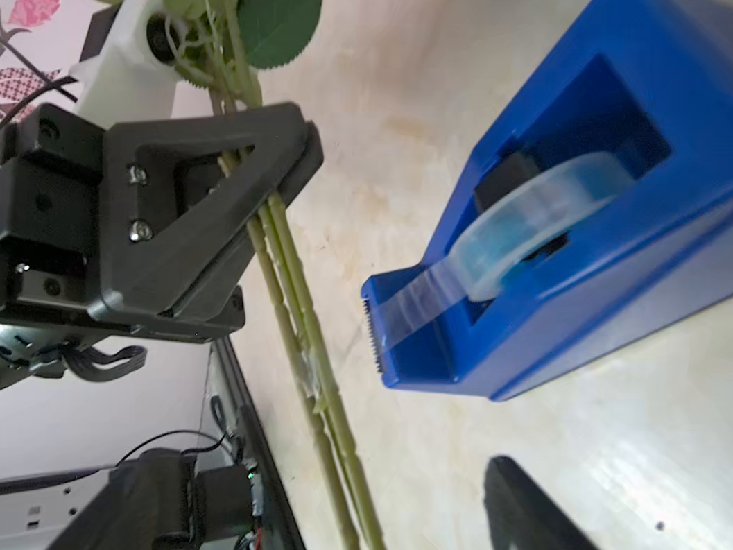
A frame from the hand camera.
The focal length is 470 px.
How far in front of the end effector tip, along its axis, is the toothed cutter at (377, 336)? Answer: 0.092 metres
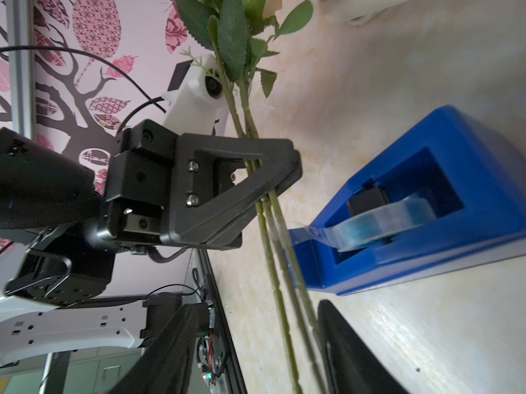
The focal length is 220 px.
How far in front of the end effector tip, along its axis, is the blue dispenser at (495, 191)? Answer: 0.012 metres
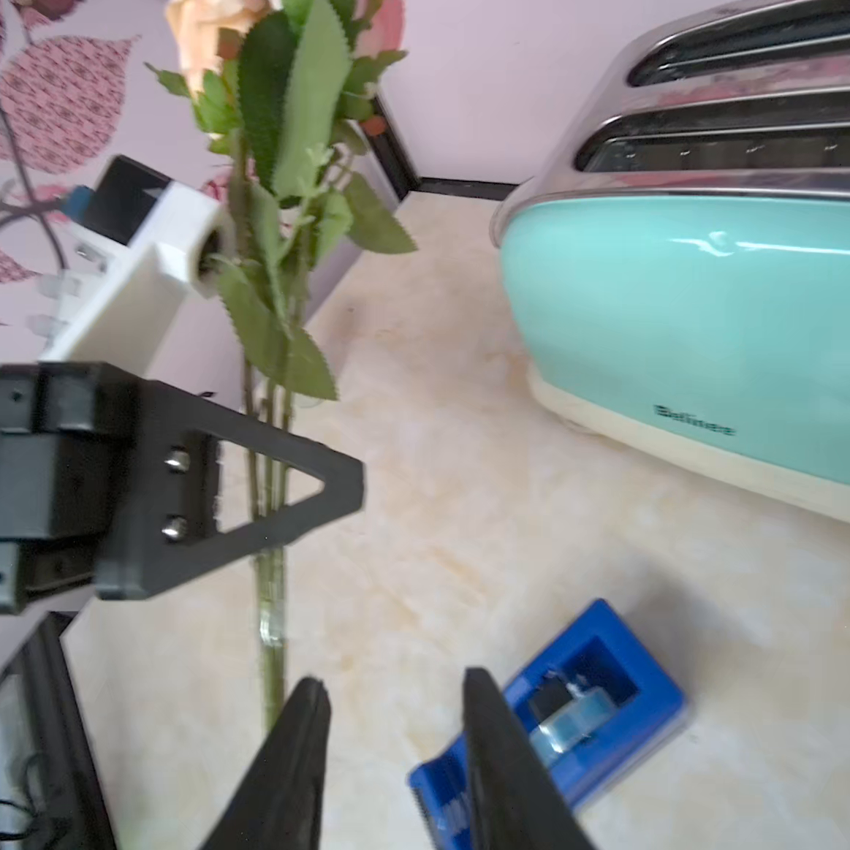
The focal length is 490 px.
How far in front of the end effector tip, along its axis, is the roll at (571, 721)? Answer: 0.092 metres
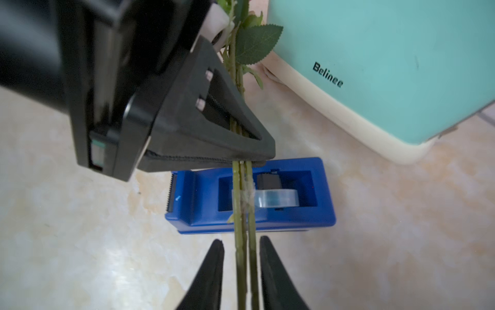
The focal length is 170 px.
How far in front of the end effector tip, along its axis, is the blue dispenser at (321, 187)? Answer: 0.065 metres
